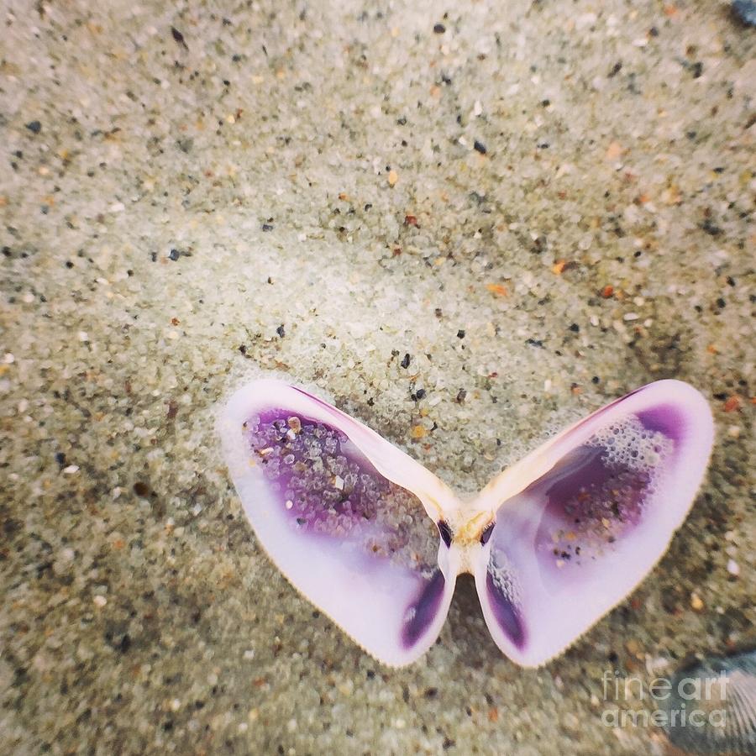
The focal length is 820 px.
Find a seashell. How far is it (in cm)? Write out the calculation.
Position in the image: (494, 538)
Opposite edges: (249, 517), (682, 517)
Apparent span = 682 - 249 = 433 px
Physical span ~ 2.4 cm
Depth = focal length * physical span / apparent span = 820 * 2.4 / 433 = 4.5 cm
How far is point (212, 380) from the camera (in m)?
0.046
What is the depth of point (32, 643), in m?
0.044
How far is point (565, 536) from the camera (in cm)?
4.6
